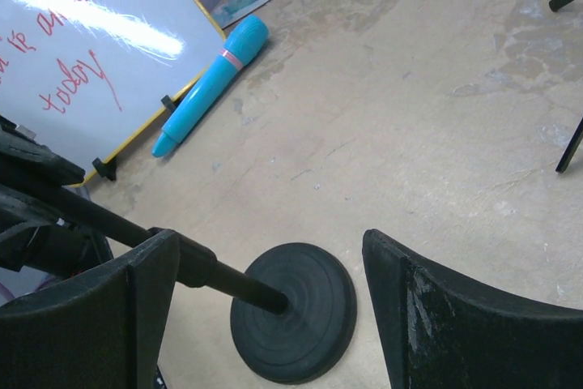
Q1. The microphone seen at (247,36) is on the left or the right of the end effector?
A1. Left.

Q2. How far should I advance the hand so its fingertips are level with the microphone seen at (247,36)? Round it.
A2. 15 in.

